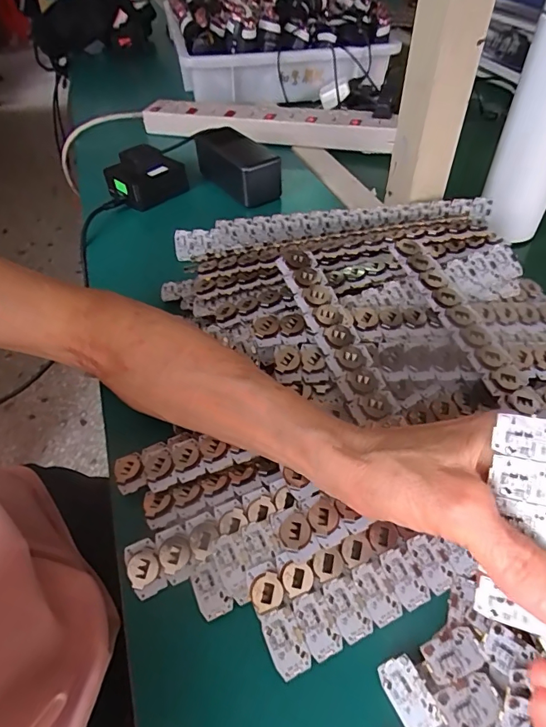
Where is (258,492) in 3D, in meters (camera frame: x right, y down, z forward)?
(-0.009, 0.080, 0.275)

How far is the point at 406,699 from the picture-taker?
0.21 m

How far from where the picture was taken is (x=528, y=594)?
0.17 m

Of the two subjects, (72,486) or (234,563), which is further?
(72,486)

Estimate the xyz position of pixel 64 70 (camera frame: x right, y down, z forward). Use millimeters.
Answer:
(-465, -655, 993)

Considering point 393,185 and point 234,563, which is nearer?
point 234,563

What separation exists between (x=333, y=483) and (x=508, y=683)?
0.12m

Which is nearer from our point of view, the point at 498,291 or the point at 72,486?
the point at 498,291

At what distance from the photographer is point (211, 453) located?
28.8 centimetres

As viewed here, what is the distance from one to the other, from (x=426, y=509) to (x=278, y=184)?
17.26 inches

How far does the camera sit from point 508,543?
0.18 m

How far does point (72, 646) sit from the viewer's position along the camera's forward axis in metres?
0.34

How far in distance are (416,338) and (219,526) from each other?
0.19m

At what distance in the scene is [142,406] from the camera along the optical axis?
0.994 feet

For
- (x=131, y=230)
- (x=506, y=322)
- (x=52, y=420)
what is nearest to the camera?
(x=506, y=322)

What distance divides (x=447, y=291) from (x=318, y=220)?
0.15 m

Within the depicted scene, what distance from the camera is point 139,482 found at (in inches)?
11.27

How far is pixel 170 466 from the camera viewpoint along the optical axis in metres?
0.28

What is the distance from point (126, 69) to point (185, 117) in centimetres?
57.0

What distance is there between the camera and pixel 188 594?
249 millimetres

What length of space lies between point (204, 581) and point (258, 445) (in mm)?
81

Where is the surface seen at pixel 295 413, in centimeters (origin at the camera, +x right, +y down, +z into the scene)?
(1.2, 2.7, 24.0)

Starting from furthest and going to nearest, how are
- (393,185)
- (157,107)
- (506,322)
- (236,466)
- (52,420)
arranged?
(52,420) > (157,107) > (393,185) > (506,322) > (236,466)
